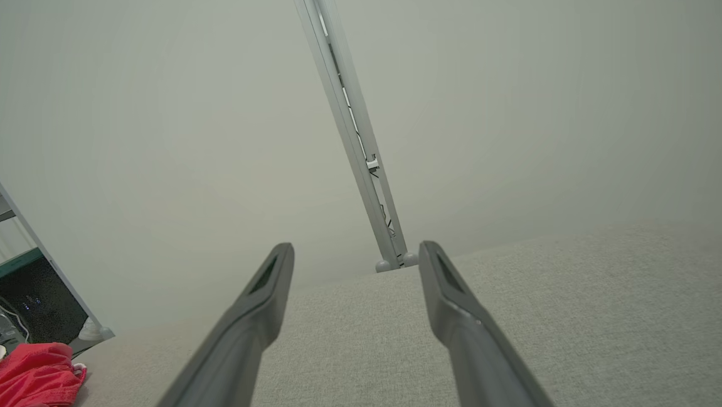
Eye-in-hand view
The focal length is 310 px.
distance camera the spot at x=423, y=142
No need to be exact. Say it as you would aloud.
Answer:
six hundred sixty-eight millimetres
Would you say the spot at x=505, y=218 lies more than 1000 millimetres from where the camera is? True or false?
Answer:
false
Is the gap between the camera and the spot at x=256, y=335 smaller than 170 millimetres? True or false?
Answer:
true
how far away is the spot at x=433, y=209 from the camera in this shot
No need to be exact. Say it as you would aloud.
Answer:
seven hundred eleven millimetres
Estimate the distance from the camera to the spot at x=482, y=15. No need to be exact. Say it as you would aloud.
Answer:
five hundred eighty-five millimetres
